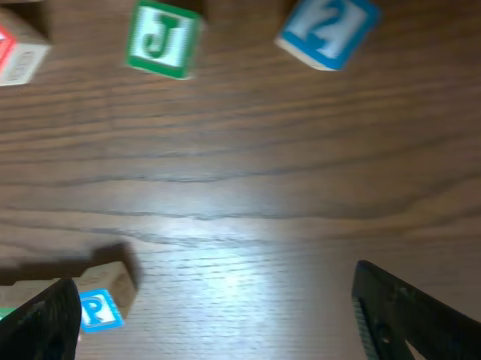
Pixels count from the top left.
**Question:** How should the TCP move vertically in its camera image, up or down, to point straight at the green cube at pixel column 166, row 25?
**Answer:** up

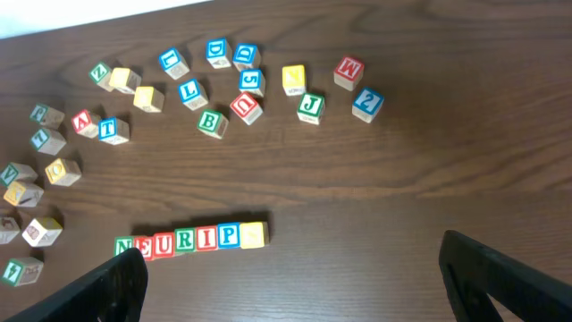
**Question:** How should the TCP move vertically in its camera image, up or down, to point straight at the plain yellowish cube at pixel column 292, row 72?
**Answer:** up

